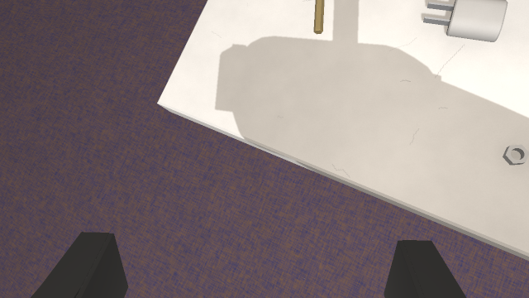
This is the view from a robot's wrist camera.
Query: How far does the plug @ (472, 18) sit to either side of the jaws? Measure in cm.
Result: Right: 14.9cm.
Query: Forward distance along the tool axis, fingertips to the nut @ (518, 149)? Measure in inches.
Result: Roughly 5.8in.
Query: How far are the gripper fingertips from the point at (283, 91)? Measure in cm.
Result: Roughly 22.6cm.
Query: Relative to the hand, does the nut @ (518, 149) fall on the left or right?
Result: Right.
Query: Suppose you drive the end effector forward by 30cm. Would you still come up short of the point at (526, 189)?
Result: No.
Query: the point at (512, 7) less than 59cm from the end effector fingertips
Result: Yes.
